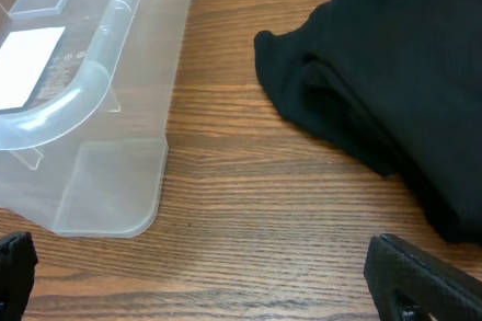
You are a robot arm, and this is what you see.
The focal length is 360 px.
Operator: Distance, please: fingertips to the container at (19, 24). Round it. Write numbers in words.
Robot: seventeen inches
